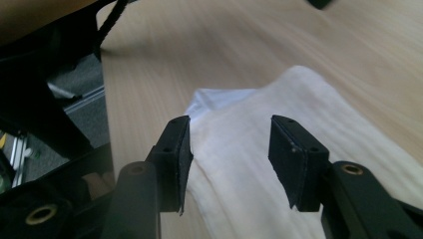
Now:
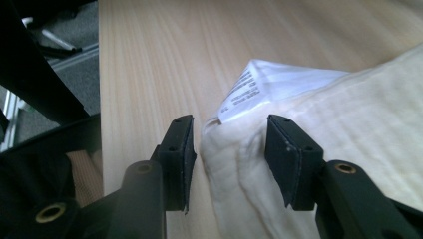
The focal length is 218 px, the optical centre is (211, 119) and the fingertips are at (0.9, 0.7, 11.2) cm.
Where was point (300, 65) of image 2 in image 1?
[230, 88]
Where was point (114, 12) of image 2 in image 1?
[112, 59]
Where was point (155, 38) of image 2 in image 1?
[141, 82]
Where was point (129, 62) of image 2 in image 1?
[125, 97]
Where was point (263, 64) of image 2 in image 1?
[206, 90]
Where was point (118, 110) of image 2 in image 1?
[121, 131]
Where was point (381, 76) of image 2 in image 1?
[276, 84]
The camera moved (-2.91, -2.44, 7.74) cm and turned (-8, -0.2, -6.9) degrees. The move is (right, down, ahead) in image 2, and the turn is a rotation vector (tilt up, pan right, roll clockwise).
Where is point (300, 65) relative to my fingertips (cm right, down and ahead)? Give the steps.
In image 1: (230, 88)
Lens distortion: small
Without the rotation = (230, 88) rotated by (8, 0.2, 6.9) degrees = (237, 59)
Shift in x = 237 − 300 = -63 px
Pixels from centre = 237 − 211 = 26 px
Depth = (focal length × move right − pixels from centre × move ahead) / shift = (218 × (-2.91) − 26 × 7.74) / (-63) = (-634.38 − 201.24) / (-63) = -835.62 / (-63) = 13.3 cm
Right of the camera = (x − centre x) × depth / focal length = (300 − 211) × 13.3 / 218 = 5.4 cm
Down from the camera = (y − centre y) × depth / focal length = (65 − 119) × 13.3 / 218 = -3.3 cm
From the fingertips = (right, down, depth) − fingertips = (5.4, -3.3, 13.3) − (0.9, 0.7, 11.2) = (4.5, -4.0, 2.1) cm
Between the fingers? no
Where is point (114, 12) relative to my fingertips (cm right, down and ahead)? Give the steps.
In image 1: (112, 59)
Lens distortion: small
Without the rotation = (112, 59) rotated by (8, 0.2, 6.9) degrees = (118, 13)
Shift in x = 118 − 114 = 4 px, too small to triangulate
Depth by eye ≈ 19.4 cm
Right of the camera = (x − centre x) × depth / focal length = (114 − 211) × 19.4 / 218 = -8.6 cm
Down from the camera = (y − centre y) × depth / focal length = (12 − 119) × 19.4 / 218 = -9.5 cm
From the fingertips = (right, down, depth) − fingertips = (-8.6, -9.5, 19.4) − (0.9, 0.7, 11.2) = (-9.5, -10.2, 8.2) cm
Between the fingers? no
